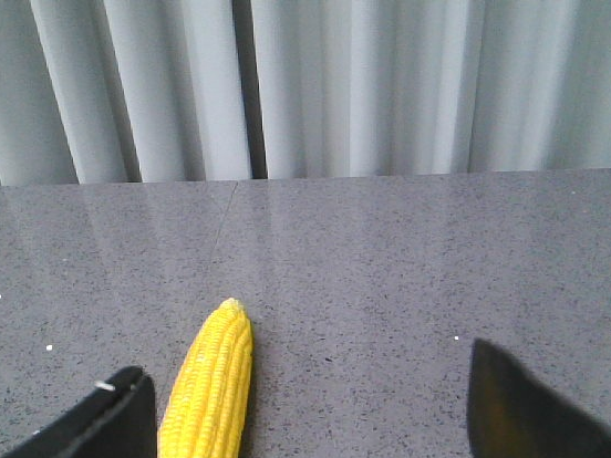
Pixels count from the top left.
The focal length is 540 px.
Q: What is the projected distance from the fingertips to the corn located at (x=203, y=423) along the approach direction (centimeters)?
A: Looks like 16.7 cm.
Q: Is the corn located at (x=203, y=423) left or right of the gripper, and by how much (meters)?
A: About 0.063 m left, I think.
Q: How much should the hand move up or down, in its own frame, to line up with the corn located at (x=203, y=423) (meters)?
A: It's 0.135 m down in the gripper's frame.
